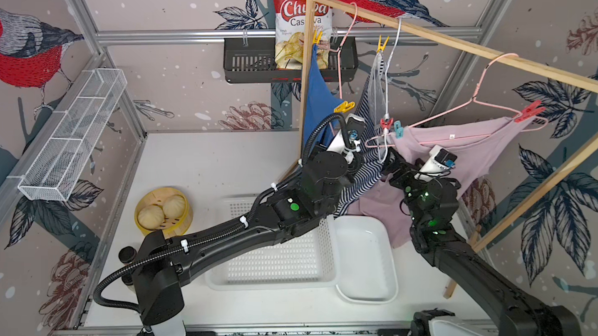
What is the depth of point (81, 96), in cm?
84.1
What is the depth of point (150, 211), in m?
0.926
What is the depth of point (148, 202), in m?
0.988
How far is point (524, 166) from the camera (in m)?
0.817
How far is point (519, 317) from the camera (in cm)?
42.1
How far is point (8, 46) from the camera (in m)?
0.667
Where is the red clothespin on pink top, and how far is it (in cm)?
(533, 109), 63.9 cm
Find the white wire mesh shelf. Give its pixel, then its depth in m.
(51, 175), 0.708 m
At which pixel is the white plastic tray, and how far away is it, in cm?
(363, 268), 87.9 cm
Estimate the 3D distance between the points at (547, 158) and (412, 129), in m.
0.393
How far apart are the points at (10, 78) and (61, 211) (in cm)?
35.5
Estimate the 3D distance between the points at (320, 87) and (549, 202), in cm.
63.4
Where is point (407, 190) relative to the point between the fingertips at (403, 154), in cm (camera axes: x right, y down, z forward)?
-3.1, 8.7, -9.0
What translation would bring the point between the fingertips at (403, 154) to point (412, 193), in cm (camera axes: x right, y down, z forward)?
-2.5, 9.4, -10.3
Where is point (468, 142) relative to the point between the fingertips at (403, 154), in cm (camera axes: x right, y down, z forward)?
10.6, -2.7, -10.5
